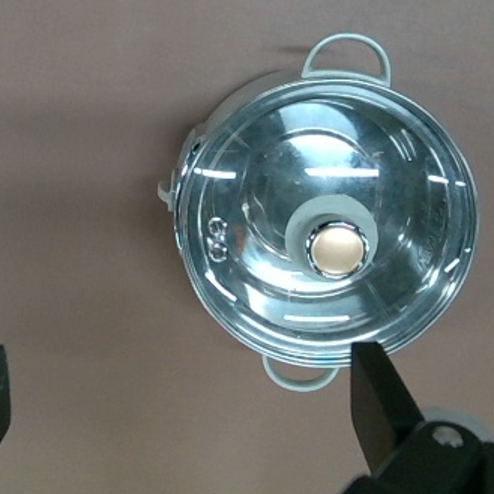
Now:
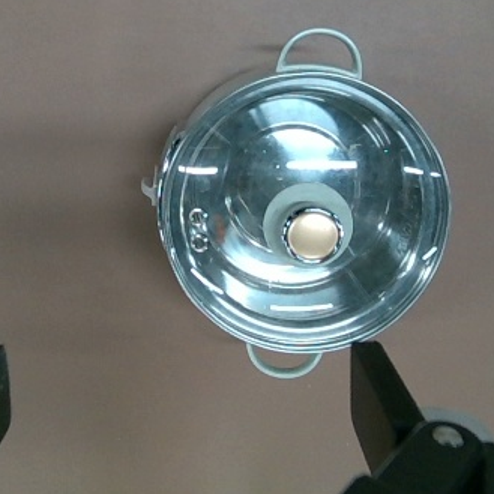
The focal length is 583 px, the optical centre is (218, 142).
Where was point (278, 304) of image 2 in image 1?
[294, 313]
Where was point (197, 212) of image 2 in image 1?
[216, 221]
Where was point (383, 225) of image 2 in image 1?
[404, 237]
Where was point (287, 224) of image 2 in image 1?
[311, 237]
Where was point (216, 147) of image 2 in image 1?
[235, 152]
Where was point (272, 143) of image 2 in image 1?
[292, 148]
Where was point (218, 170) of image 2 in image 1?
[236, 175]
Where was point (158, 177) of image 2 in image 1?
[175, 182]
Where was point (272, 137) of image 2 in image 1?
[293, 142]
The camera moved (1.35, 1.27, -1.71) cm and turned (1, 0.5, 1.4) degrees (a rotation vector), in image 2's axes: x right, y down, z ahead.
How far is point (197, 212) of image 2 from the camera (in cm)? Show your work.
Same point in image 1: (216, 221)
Lens distortion: small
Without the rotation = (216, 221) rotated by (-1, -0.5, -1.4) degrees = (213, 231)
Disparity in y = 231 - 212 = 19 px
Pixels from centre = 231 - 142 = 89 px
Depth = (focal length * move down - pixels from centre * move ahead) / disparity = (583 * 1.27 - 89 * (-1.71)) / 19 = (740.41 - (-152.19)) / 19 = 892.6 / 19 = 47.0 cm
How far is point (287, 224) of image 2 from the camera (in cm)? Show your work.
Same point in image 1: (311, 237)
Lens distortion: small
Without the rotation = (311, 237) rotated by (-1, -0.5, -1.4) degrees = (308, 245)
Disparity in x = 308 - 287 = 21 px
Pixels from centre = 308 - 218 = 90 px
Depth = (focal length * move right - pixels from centre * move ahead) / disparity = (583 * 1.35 - 90 * (-1.71)) / 21 = (787.05 - (-153.9)) / 21 = 940.95 / 21 = 44.8 cm
